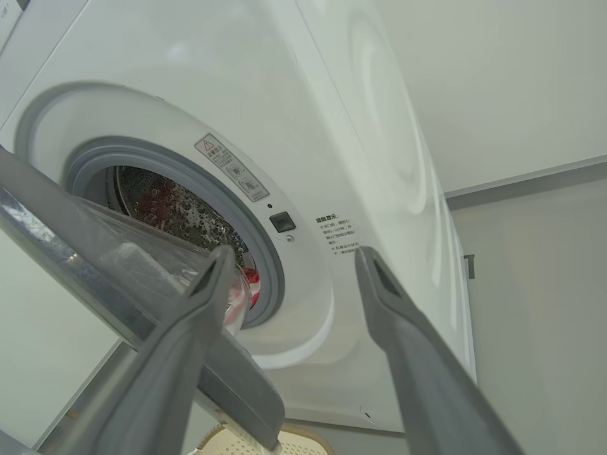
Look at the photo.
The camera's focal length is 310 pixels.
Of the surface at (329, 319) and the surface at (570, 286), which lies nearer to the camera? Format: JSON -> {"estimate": "surface at (329, 319)"}
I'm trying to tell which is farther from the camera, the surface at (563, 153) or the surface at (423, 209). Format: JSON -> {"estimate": "surface at (563, 153)"}
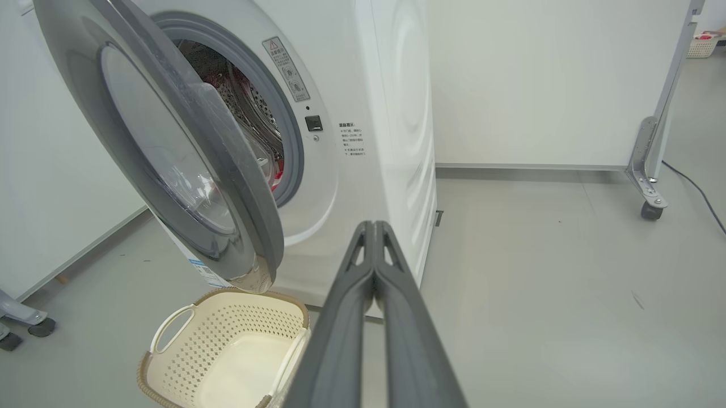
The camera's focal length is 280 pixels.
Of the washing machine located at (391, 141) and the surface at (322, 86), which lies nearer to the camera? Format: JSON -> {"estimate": "surface at (322, 86)"}
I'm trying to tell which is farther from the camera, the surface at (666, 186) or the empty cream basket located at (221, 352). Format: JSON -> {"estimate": "surface at (666, 186)"}
